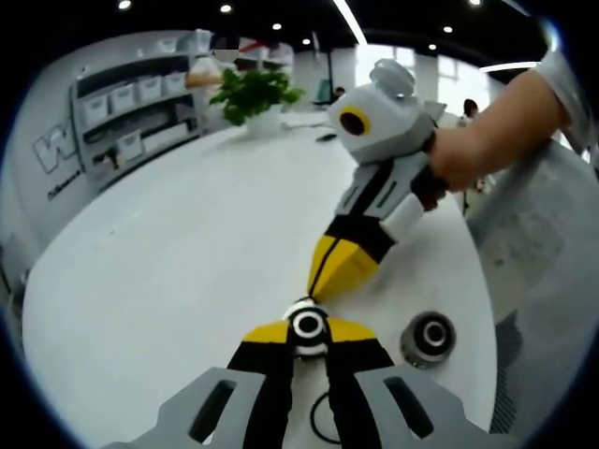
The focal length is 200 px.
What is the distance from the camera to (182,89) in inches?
58.18

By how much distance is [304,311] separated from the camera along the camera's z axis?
0.413 ft

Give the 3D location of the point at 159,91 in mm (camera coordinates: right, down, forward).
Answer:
(-1494, -1431, 1260)

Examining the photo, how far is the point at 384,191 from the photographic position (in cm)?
13.2

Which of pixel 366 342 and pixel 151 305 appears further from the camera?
pixel 151 305

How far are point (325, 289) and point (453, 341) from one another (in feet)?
0.340

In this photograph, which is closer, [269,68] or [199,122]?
[199,122]

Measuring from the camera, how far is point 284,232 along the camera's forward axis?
22.8cm

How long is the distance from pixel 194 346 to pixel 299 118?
1306 millimetres

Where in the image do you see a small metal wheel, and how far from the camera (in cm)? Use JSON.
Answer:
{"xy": [309, 321], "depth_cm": 12.1}

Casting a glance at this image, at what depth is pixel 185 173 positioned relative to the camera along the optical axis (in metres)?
0.461

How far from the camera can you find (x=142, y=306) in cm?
14.4

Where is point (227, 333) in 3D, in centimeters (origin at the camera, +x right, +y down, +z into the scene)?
(-5.9, 8.2, 13.2)

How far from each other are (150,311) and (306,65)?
207.91 inches

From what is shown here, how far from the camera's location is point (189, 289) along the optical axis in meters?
0.166

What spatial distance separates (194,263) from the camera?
0.194 metres

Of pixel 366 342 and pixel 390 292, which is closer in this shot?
pixel 366 342

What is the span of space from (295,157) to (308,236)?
29.4cm
